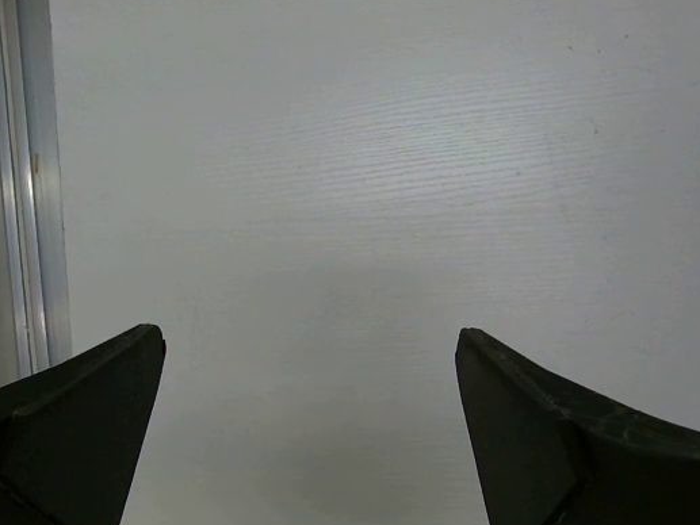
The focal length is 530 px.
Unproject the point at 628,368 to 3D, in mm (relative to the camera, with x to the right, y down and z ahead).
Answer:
(191, 73, 369)

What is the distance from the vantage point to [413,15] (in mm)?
383

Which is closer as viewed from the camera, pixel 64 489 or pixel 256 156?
pixel 64 489

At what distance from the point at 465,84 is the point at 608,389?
0.233 m

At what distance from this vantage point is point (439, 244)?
0.379m

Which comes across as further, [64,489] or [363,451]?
[363,451]

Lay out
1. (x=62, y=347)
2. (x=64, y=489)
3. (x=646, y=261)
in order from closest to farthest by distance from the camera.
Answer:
(x=64, y=489) < (x=646, y=261) < (x=62, y=347)

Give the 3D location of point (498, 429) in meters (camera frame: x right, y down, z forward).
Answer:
(0.031, 0.035, 0.112)

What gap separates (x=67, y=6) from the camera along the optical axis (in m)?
0.402

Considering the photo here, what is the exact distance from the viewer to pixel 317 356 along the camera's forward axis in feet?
1.264

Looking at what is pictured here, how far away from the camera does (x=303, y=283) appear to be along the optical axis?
1.268ft

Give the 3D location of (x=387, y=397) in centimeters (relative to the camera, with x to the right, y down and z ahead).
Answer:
(2.7, 9.7, 38.1)

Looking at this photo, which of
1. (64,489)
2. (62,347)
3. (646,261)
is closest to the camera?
(64,489)

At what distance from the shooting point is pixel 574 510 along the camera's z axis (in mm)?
78

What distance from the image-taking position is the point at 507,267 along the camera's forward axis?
37.6cm

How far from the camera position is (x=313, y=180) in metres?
0.387

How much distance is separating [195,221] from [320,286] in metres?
0.105

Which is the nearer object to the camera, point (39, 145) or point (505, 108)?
point (505, 108)

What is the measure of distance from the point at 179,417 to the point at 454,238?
24.3 centimetres

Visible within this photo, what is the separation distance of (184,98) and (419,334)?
0.805ft

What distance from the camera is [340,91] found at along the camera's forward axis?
38.5 centimetres

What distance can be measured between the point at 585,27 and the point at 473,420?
34.0 centimetres

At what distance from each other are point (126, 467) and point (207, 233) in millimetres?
284
